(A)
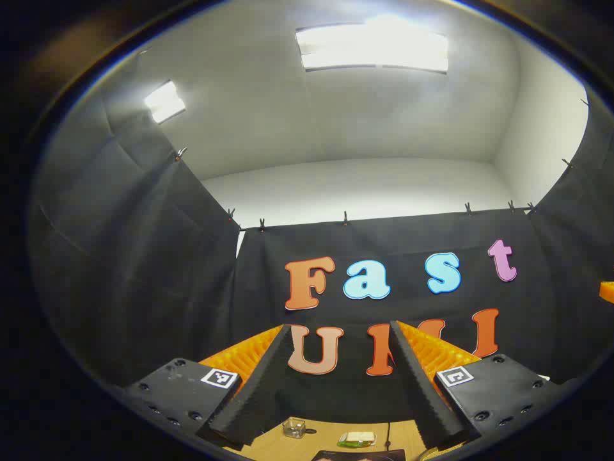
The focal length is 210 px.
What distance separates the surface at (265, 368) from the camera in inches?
3.3 inches
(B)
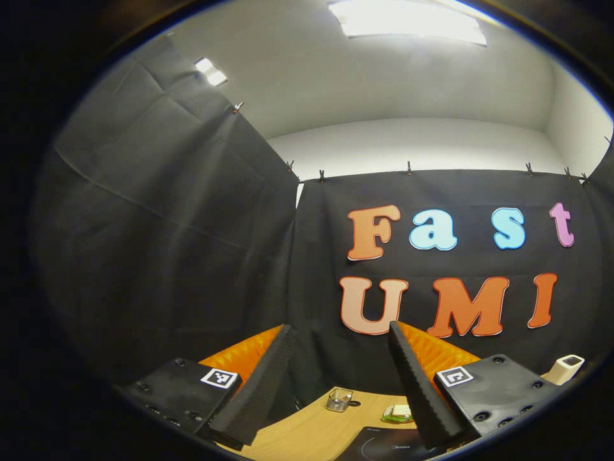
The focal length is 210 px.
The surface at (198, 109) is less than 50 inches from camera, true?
yes
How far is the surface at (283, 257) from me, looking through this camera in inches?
37.5 inches
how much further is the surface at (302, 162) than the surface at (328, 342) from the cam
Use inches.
47.4 inches
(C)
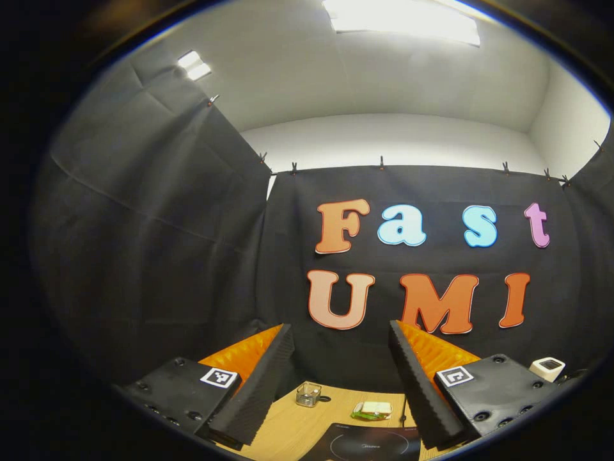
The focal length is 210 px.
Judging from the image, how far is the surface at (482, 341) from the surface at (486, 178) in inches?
32.9 inches
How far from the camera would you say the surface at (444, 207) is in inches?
27.5 inches
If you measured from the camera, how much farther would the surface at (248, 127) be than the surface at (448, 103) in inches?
36.8 inches
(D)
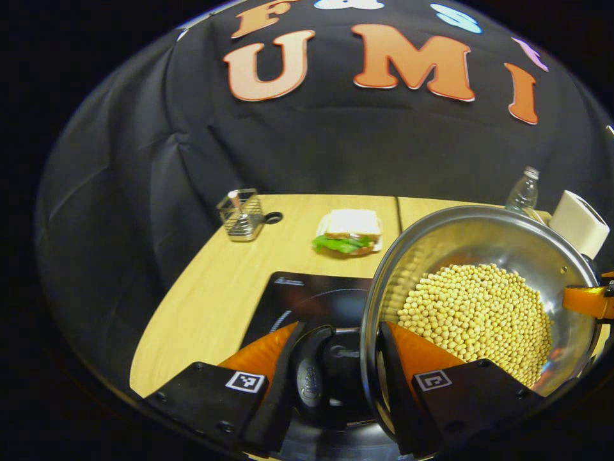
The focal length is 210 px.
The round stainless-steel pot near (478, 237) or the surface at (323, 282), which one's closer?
the round stainless-steel pot near (478, 237)
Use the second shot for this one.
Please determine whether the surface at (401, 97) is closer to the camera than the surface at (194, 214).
no
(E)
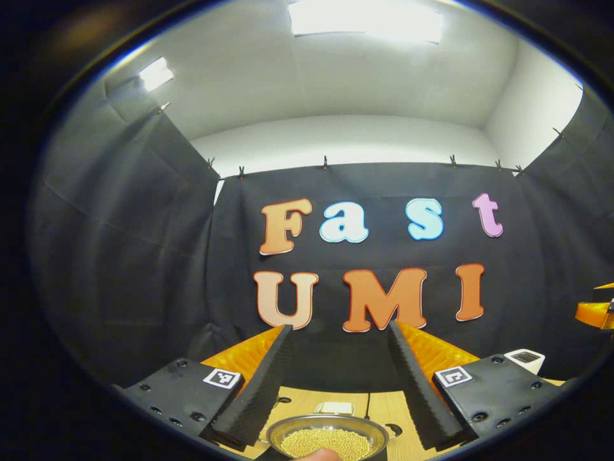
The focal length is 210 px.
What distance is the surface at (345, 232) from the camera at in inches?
31.2 inches
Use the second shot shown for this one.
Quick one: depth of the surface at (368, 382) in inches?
23.5 inches
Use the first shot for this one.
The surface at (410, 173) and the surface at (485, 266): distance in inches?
55.2 inches
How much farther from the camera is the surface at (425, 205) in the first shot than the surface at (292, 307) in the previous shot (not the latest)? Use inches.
47.9 inches
